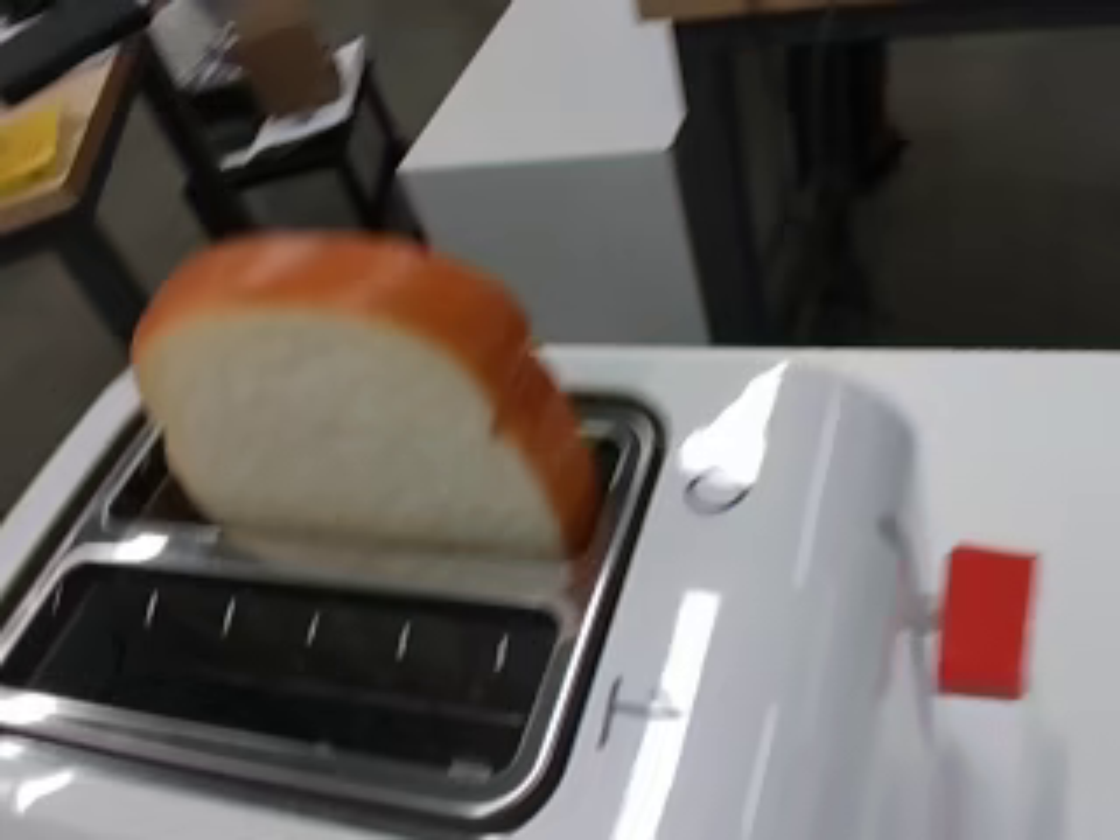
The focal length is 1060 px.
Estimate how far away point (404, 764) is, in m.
0.208
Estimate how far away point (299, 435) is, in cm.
23.6
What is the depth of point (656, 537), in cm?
22.5
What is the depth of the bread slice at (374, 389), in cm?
24.2
